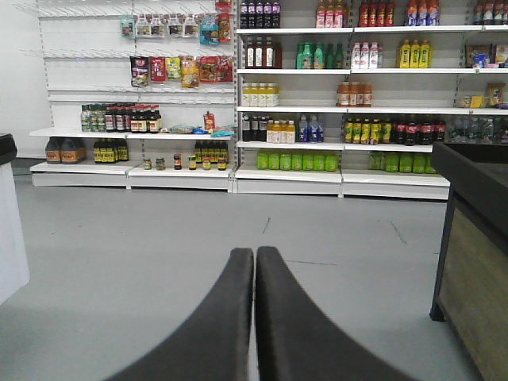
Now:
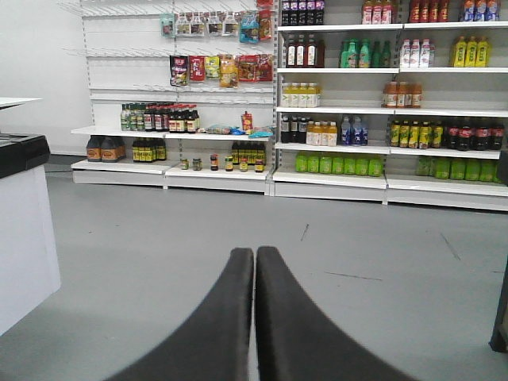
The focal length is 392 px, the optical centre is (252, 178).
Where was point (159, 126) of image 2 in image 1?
[120, 127]
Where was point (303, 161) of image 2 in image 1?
[264, 158]
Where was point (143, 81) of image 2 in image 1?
[103, 82]
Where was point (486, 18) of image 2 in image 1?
[427, 23]
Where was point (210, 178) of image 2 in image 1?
[174, 177]
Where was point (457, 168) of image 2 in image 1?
[405, 162]
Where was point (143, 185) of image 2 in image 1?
[106, 185]
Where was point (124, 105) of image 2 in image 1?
[84, 106]
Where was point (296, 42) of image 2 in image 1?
[254, 44]
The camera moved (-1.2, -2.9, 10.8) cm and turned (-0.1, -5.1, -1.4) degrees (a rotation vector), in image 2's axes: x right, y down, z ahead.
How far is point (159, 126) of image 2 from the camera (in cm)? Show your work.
Same point in image 1: (120, 127)
Lens distortion: small
Corrected for the turn = (120, 127) rotated by (0.1, 5.1, 1.4) degrees = (159, 125)
Parallax in y = 125 - 126 = -1 px, too small to triangulate
Depth by eye ≈ 335.6 cm
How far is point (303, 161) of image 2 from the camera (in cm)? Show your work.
Same point in image 1: (264, 158)
Lens distortion: small
Corrected for the turn = (264, 158) rotated by (0.1, 5.1, 1.4) degrees = (300, 158)
Parallax in x = 300 - 303 = -3 px, too small to triangulate
Depth by eye ≈ 319.8 cm
